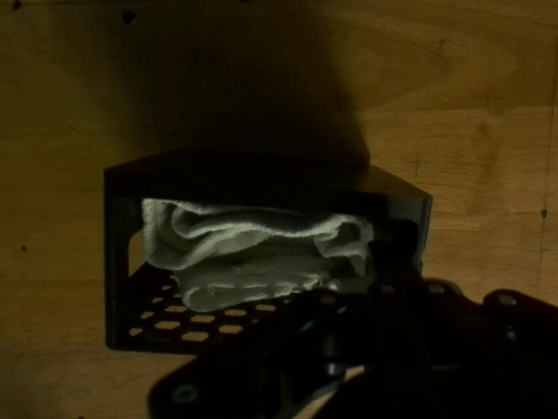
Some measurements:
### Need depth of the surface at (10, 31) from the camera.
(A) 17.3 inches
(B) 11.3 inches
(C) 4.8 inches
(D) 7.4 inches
B

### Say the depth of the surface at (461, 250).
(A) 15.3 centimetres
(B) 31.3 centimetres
B

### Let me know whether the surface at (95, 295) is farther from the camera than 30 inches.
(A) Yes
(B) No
B

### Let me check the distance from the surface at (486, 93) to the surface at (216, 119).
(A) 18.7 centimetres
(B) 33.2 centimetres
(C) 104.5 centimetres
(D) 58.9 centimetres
A

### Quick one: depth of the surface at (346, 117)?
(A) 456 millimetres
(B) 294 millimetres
B

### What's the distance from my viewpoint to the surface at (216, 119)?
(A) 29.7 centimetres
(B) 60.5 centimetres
A

